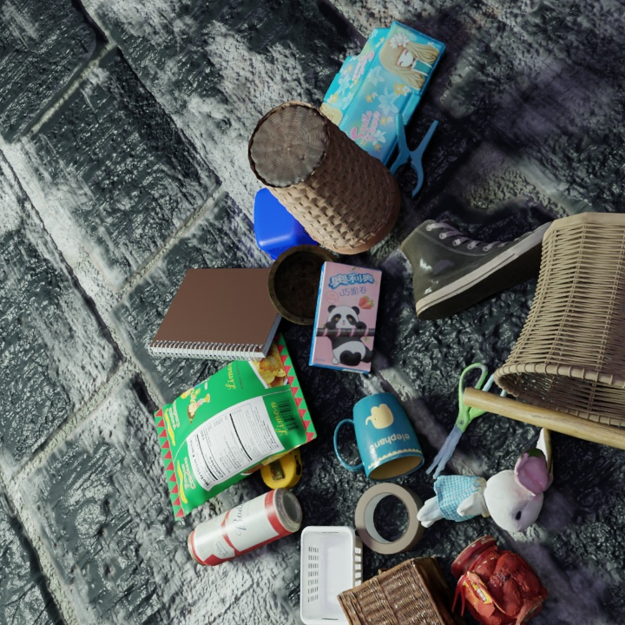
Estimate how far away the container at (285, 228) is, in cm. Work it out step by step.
Edges: (262, 188), (315, 244)
Real size ~ 12.3 cm
Apparent size = sqrt((315 - 262)**2 + (244 - 188)**2) = 77 px
Focal length ~ 800 px
Depth = focal length * real size / apparent size = 800 * 12.3 / 77 = 127.8 cm
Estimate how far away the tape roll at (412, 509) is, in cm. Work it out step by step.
Edges: (389, 482), (389, 554)
Real size ~ 9.8 cm
Apparent size = 554 - 482 = 72 px
Depth = focal length * real size / apparent size = 800 * 9.8 / 72 = 108.9 cm
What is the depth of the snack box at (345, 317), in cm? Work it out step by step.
Edges: (354, 266), (339, 370)
Real size ~ 15.4 cm
Apparent size = sqrt((354 - 339)**2 + (370 - 266)**2) = 105 px
Depth = focal length * real size / apparent size = 800 * 15.4 / 105 = 117.3 cm
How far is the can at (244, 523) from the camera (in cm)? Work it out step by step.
Edges: (189, 552), (300, 504)
Real size ~ 17.6 cm
Apparent size = sqrt((300 - 189)**2 + (552 - 504)**2) = 121 px
Depth = focal length * real size / apparent size = 800 * 17.6 / 121 = 116.4 cm
